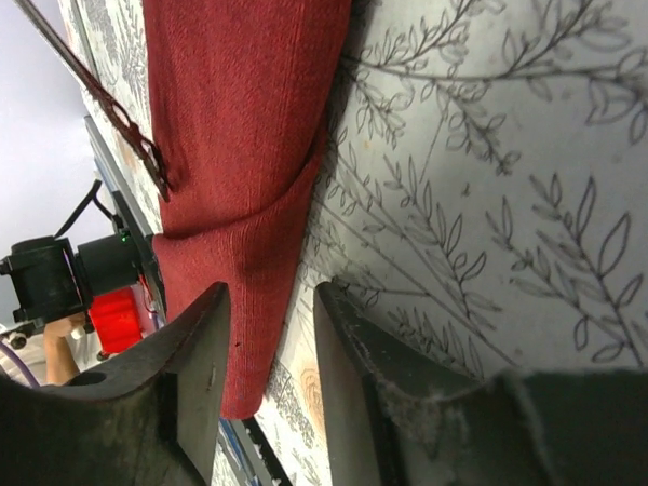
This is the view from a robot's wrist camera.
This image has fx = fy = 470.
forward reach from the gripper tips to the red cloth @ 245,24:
1.7 centimeters
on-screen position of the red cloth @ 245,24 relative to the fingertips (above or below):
above
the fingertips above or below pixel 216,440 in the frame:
above
